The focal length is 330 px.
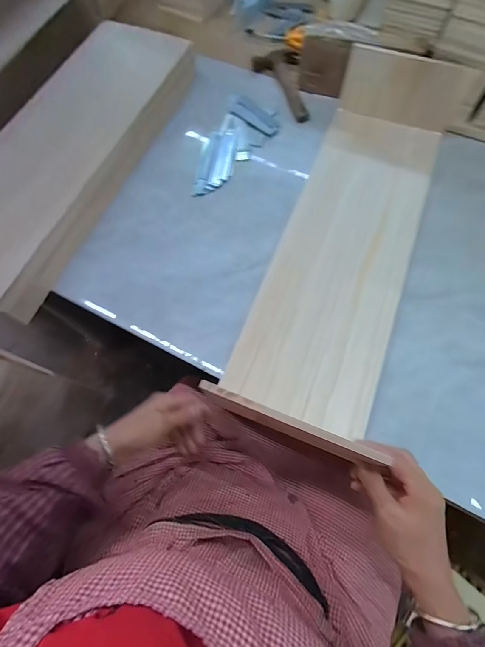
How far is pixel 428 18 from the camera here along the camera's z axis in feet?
1.71

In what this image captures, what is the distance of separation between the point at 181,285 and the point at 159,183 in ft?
0.63

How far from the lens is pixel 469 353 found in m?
0.46

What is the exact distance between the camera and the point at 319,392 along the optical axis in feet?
1.42

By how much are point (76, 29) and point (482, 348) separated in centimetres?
94.3

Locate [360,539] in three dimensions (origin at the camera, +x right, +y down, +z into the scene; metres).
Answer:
(0.168, 0.308, 0.464)

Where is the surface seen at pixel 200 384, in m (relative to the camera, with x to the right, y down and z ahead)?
(-0.043, 0.063, 0.333)

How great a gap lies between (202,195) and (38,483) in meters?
0.47

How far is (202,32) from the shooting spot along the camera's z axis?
766 mm

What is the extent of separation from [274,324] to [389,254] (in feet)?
0.70

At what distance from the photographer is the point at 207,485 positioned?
47.0 cm

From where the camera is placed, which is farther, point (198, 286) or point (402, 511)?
point (198, 286)

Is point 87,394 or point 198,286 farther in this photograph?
point 87,394

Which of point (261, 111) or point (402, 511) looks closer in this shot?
point (402, 511)

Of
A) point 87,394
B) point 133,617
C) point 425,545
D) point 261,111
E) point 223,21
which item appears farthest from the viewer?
point 87,394

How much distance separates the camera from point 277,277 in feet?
1.61

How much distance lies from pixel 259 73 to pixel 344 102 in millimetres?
216

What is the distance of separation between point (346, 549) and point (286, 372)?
25.8 cm

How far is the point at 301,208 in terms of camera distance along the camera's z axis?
537 mm

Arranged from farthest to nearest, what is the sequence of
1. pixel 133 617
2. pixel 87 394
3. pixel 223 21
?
1. pixel 87 394
2. pixel 223 21
3. pixel 133 617

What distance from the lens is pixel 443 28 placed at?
0.52m

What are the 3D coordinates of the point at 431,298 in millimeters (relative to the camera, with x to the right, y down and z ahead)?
(281, -37, 484)

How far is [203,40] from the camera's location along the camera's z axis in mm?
776
